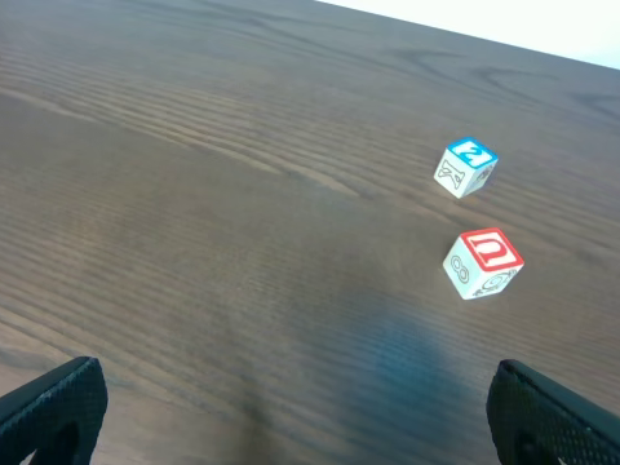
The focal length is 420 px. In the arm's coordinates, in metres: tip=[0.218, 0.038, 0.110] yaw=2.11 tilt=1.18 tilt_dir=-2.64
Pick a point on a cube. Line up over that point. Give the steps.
Cube: pixel (469, 160)
Going straight down, the gripper lands: below the picture
Offset right in the picture ~ 0.138 m
Offset up in the picture ~ 0.206 m
Picture right, in the arm's axes = (cos(yaw), sin(yaw)) = (cos(2.11), sin(2.11)) = (-0.513, 0.858)
Picture up, in the arm's axes = (-sin(yaw), cos(yaw)) = (-0.858, -0.513)
Move = offset right * picture right + offset up * picture up = 0.138 * (-0.513, 0.858) + 0.206 * (-0.858, -0.513) = (-0.248, 0.013) m
Goal = tip + move = (0.218, 0.038) + (-0.248, 0.013) = (-0.030, 0.051) m
Length of the move = sqrt((-0.248)**2 + 0.013**2) = 0.248 m
Lined up before moving (within 0.02 m)? 0.248 >= 0.02, so no
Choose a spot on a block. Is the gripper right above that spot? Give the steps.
Block: pixel (485, 262)
Going straight down, the gripper lands: below the picture
Offset right in the picture ~ 0.122 m
Offset up in the picture ~ 0.113 m
Picture right, in the arm's axes = (cos(yaw), sin(yaw)) = (cos(2.11), sin(2.11)) = (-0.513, 0.858)
Picture up, in the arm's axes = (-sin(yaw), cos(yaw)) = (-0.858, -0.513)
Move = offset right * picture right + offset up * picture up = 0.122 * (-0.513, 0.858) + 0.113 * (-0.858, -0.513) = (-0.160, 0.047) m
Goal = tip + move = (0.218, 0.038) + (-0.160, 0.047) = (0.058, 0.085) m
Length of the move = sqrt((-0.160)**2 + 0.047**2) = 0.167 m
Lined up (within 0.02 m)? 0.167 >= 0.02, so no
